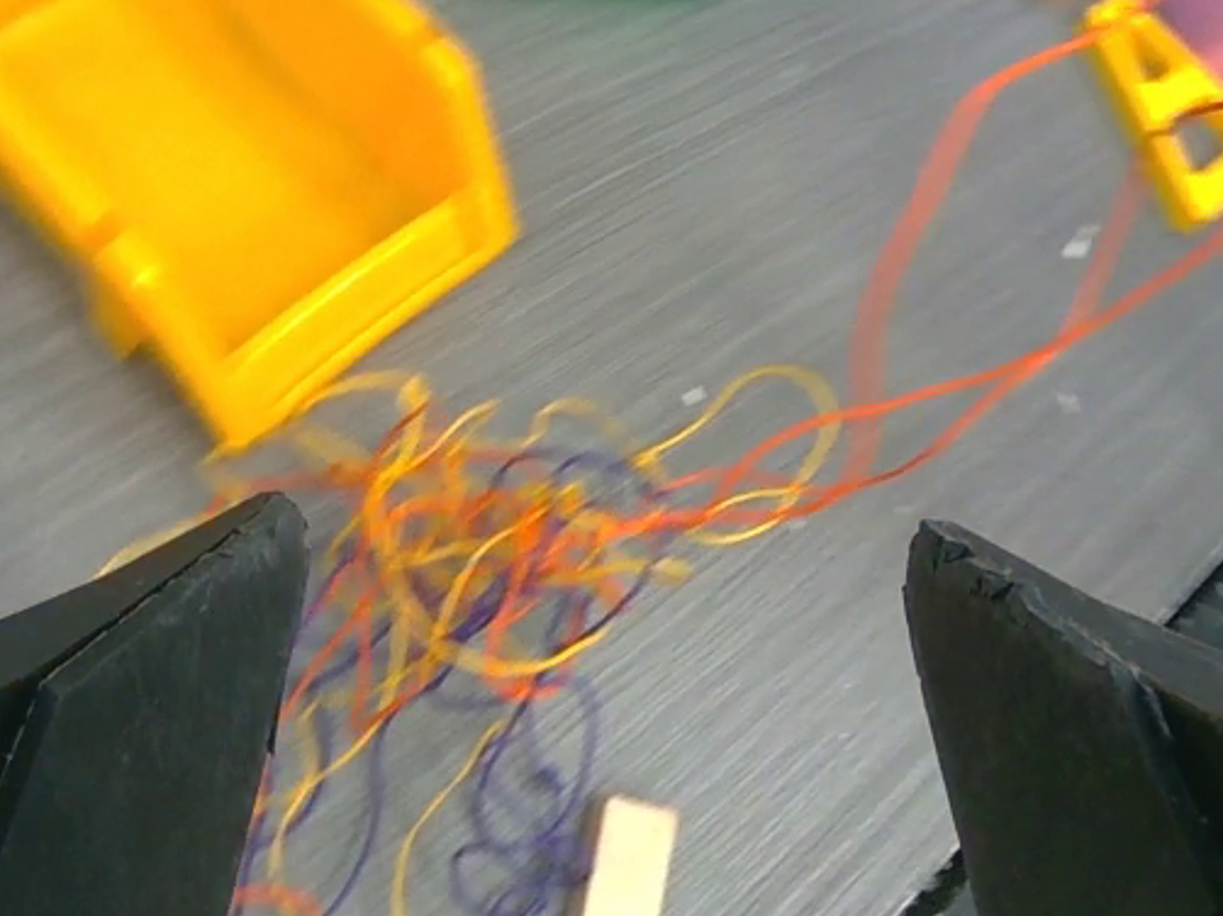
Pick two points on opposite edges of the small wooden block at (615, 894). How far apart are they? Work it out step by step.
Real size ≈ 2.5 cm
Edges: (584, 889), (661, 903)
Size in the image = sqrt((661 - 584)^2 + (903 - 889)^2) = 78 px
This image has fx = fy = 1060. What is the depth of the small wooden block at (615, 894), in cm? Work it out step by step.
Distance = focal length * real size / size in the image = 1060 * 2.5 / 78 = 34.0 cm
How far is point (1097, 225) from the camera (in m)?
0.520
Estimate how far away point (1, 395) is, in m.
0.317
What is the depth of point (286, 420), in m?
0.319
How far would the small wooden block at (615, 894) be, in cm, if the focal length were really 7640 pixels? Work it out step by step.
Distance = focal length * real size / size in the image = 7640 * 2.5 / 78 = 244.9 cm
